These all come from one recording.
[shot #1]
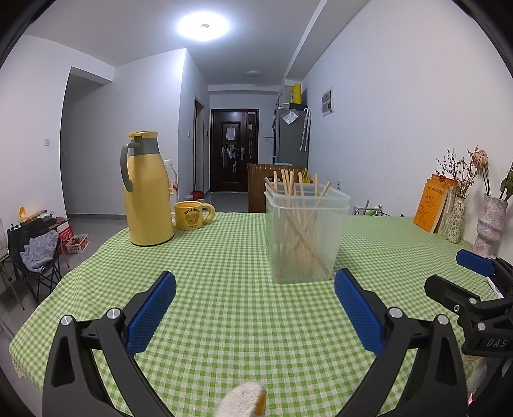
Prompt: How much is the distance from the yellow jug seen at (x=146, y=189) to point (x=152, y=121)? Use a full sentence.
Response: Measured point to point, the yellow jug seen at (x=146, y=189) and point (x=152, y=121) are 8.6 feet apart.

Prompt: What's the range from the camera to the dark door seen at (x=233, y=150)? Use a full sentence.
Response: In this image, the depth of the dark door seen at (x=233, y=150) is roughly 15.3 feet.

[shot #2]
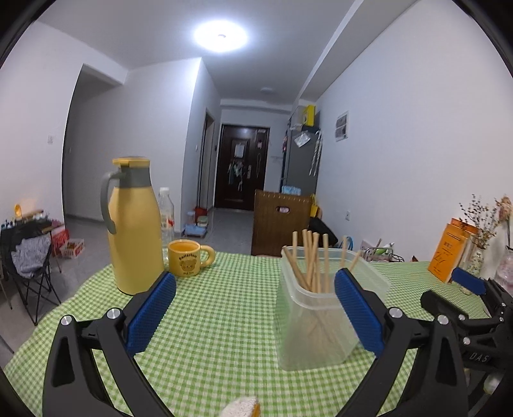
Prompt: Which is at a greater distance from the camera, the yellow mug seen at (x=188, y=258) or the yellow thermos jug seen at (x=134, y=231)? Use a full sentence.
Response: Out of the yellow mug seen at (x=188, y=258) and the yellow thermos jug seen at (x=134, y=231), the one further from the camera is the yellow mug.

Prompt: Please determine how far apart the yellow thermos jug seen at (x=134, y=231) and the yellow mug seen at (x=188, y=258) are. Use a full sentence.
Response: Measured point to point, the yellow thermos jug seen at (x=134, y=231) and the yellow mug seen at (x=188, y=258) are 0.6 feet apart.

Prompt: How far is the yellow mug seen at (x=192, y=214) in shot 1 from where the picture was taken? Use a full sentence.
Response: Relative to the camera, the yellow mug seen at (x=192, y=214) in shot 1 sits at a depth of 2.0 feet.

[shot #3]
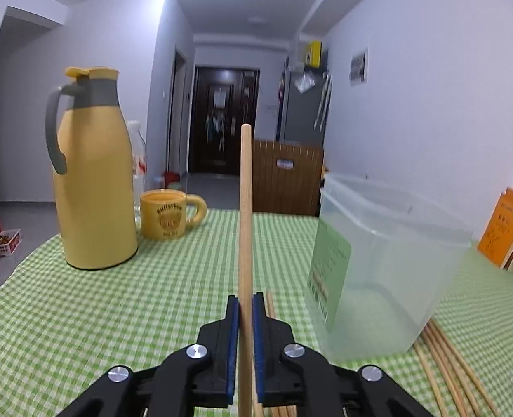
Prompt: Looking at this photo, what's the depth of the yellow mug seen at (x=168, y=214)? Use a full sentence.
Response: Along the camera's viewing axis, the yellow mug seen at (x=168, y=214) is 1.5 feet out.

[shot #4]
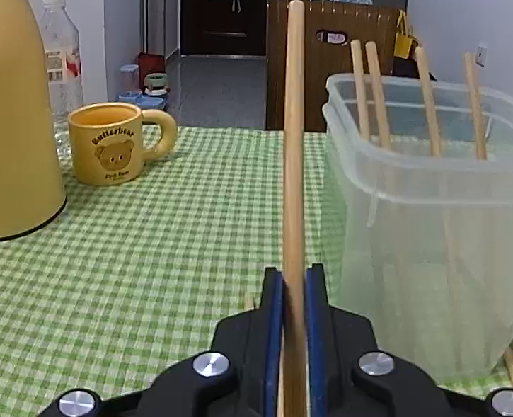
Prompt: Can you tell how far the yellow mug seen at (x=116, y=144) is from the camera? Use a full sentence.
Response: Seen from the camera, the yellow mug seen at (x=116, y=144) lies at a depth of 1.6 feet.

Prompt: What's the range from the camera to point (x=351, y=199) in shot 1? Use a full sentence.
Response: Seen from the camera, point (x=351, y=199) in shot 1 lies at a depth of 5.7 feet.

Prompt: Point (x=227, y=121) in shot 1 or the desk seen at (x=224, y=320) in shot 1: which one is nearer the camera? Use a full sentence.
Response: Weighing point (x=227, y=121) in shot 1 against the desk seen at (x=224, y=320) in shot 1 for camera distance, the nearer is the desk seen at (x=224, y=320) in shot 1.

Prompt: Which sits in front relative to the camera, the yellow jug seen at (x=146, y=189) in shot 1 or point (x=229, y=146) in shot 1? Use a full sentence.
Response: Comparing how far the yellow jug seen at (x=146, y=189) in shot 1 and point (x=229, y=146) in shot 1 are from the camera, the nearer is the yellow jug seen at (x=146, y=189) in shot 1.

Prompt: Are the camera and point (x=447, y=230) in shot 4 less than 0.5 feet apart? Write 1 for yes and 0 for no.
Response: 0

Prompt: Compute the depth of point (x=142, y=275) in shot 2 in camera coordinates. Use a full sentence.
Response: Point (x=142, y=275) in shot 2 has a depth from the camera of 1.3 feet.

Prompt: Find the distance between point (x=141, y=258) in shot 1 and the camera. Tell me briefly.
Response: Point (x=141, y=258) in shot 1 sits 1.4 feet from the camera.

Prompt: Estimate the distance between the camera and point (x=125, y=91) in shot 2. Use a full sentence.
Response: From the lens, point (x=125, y=91) in shot 2 is about 7.2 feet away.

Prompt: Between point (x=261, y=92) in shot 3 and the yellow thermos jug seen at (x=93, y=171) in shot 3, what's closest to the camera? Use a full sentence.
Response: Between point (x=261, y=92) in shot 3 and the yellow thermos jug seen at (x=93, y=171) in shot 3, the one closer to the camera is the yellow thermos jug seen at (x=93, y=171) in shot 3.

